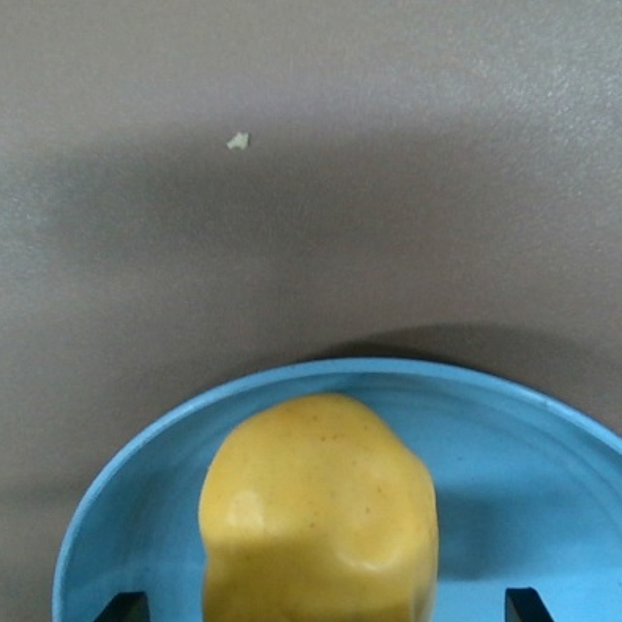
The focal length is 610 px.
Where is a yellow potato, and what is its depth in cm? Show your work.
Location: (318, 504)
Endpoints: (206, 576), (436, 576)
Span in the image = 436 - 206 = 230 px
Physical span ≈ 5.4 cm
Depth = focal length * physical span / span in the image = 610 * 5.4 / 230 = 14.3 cm
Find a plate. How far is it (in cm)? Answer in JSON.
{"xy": [551, 505], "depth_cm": 17.3}
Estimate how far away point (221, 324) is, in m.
0.171
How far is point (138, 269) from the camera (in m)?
0.168
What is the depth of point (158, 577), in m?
0.193
